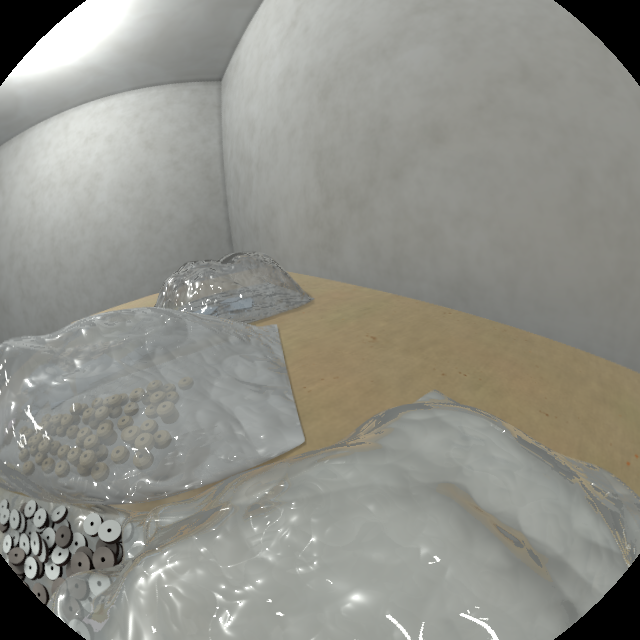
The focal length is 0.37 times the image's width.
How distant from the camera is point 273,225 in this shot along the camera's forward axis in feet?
3.64

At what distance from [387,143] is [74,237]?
7.484ft

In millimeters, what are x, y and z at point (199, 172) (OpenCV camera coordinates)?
(-1029, -1259, 1587)

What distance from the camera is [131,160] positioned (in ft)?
3.98

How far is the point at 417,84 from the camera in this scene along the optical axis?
0.31 meters

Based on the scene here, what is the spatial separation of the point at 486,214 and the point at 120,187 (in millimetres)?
2310

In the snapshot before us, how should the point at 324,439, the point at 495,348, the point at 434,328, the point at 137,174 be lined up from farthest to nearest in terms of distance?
the point at 137,174 → the point at 434,328 → the point at 495,348 → the point at 324,439

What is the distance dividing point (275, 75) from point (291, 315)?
117.6cm

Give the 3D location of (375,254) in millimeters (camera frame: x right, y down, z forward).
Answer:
(148, -175, 611)

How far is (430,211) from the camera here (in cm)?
43.1

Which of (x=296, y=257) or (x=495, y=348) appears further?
(x=296, y=257)

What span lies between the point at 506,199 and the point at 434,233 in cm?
17.7

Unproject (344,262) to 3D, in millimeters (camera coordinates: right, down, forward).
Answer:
(77, -181, 734)

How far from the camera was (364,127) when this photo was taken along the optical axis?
47.7 cm

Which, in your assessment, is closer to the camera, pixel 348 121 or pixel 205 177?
pixel 348 121

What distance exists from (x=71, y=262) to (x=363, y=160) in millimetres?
2249

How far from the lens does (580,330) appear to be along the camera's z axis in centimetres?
22.4

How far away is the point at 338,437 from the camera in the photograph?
16.2 cm

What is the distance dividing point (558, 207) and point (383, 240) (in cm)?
42.2

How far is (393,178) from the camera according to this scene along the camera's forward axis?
477mm

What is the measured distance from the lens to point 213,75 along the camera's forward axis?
1190 millimetres

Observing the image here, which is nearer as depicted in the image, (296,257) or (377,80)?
(377,80)

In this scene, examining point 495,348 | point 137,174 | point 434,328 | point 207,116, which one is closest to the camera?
point 495,348
